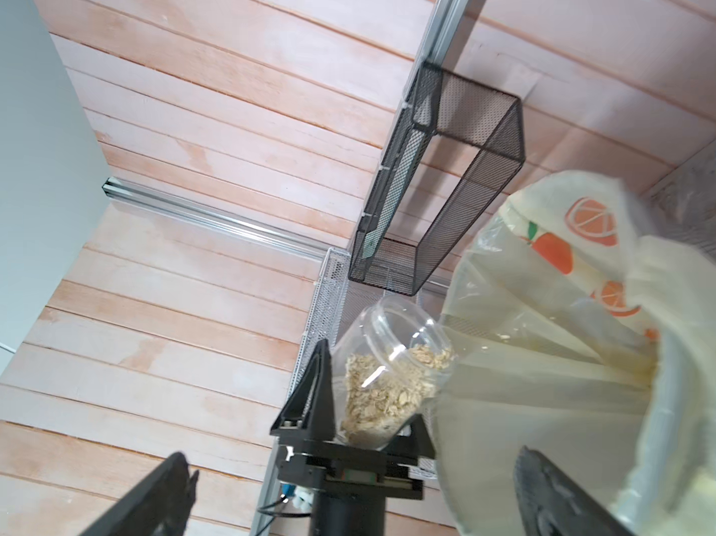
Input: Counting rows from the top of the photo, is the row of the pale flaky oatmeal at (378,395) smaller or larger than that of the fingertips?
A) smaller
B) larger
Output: A) smaller
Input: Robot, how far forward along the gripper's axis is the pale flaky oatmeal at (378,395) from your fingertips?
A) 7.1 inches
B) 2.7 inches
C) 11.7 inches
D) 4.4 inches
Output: D) 4.4 inches
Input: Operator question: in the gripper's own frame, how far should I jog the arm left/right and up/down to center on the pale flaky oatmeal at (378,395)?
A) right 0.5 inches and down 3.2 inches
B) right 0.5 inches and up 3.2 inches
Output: A) right 0.5 inches and down 3.2 inches
